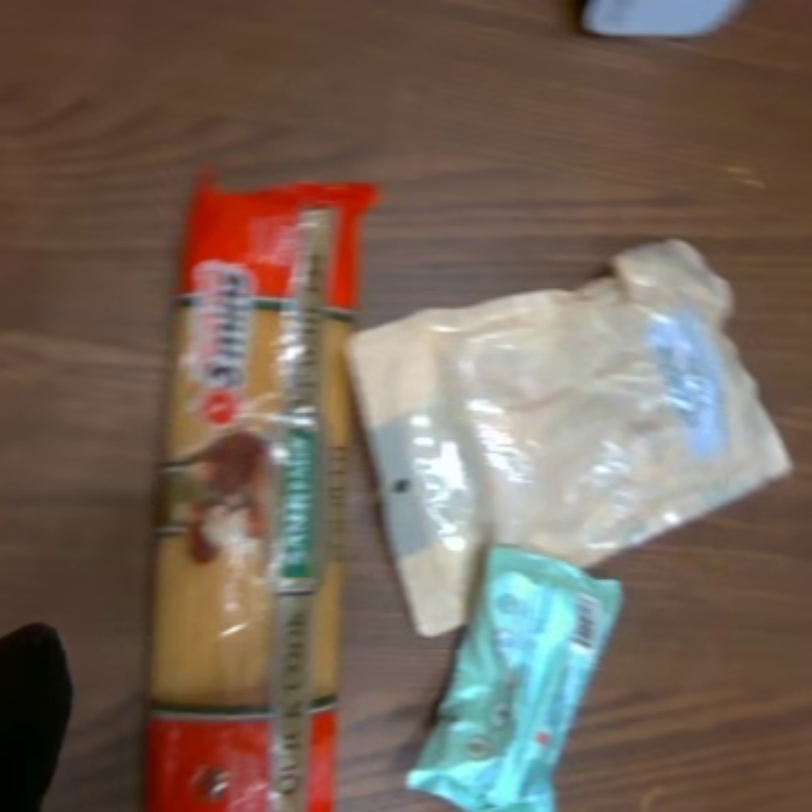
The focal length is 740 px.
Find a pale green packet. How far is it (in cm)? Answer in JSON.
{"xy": [546, 610], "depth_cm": 35.7}
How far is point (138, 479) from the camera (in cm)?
34.8
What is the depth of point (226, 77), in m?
0.378
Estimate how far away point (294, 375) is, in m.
0.335
